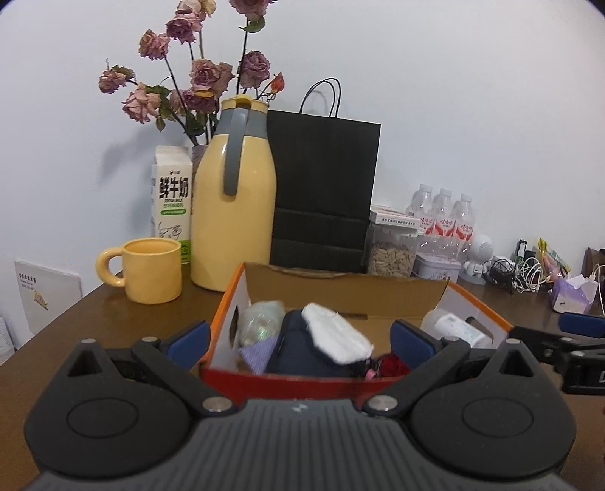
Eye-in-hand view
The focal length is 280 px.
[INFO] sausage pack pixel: Not in view
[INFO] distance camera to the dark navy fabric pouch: 0.223 m
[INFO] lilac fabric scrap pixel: (259, 351)
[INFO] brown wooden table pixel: (112, 313)
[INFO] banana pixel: Can't see any banana
